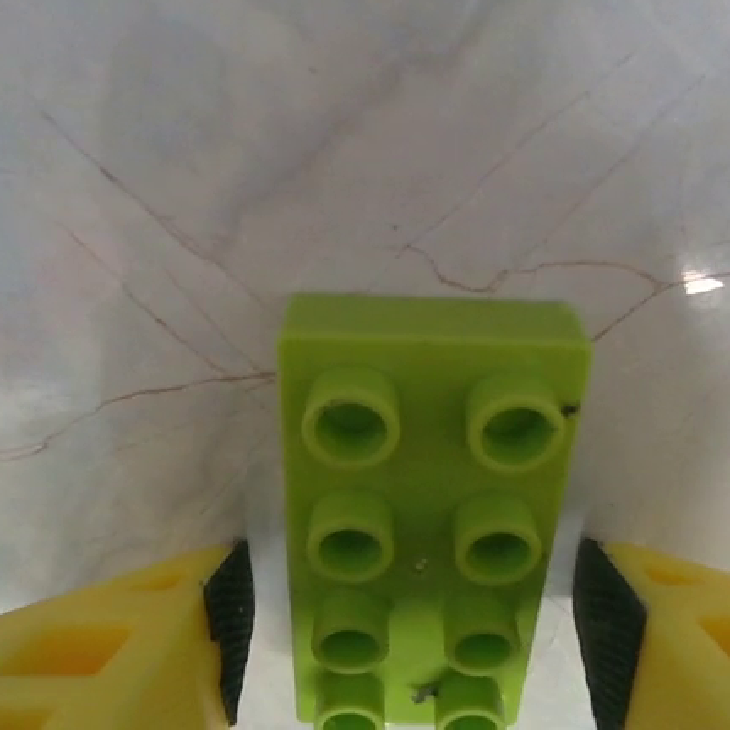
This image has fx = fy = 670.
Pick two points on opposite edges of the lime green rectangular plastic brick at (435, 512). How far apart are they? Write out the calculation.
Physical size: about 3.1 cm
Endpoints: (288, 512), (558, 512)
Size in the image = 558 - 288 = 270 px
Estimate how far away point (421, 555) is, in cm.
7.8
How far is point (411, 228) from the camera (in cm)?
7.0
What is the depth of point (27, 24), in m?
0.06
